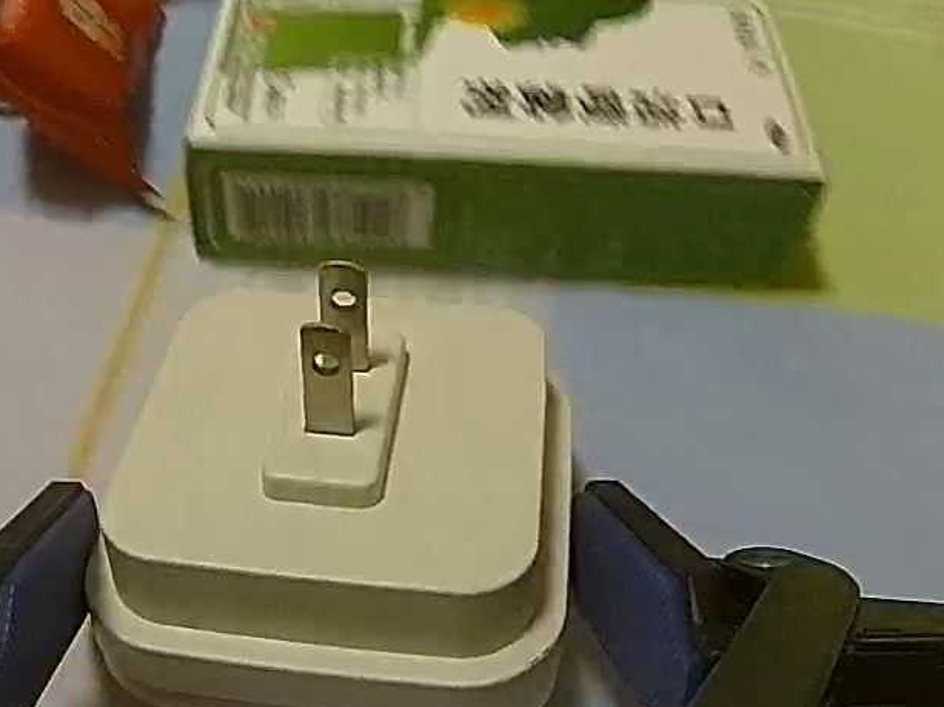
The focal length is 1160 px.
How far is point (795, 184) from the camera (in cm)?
19.7
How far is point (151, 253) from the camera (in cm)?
22.3
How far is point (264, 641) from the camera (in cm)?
12.0
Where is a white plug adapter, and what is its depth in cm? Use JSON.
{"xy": [333, 519], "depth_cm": 12.2}
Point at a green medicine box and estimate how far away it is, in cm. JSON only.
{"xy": [495, 127], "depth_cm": 20.2}
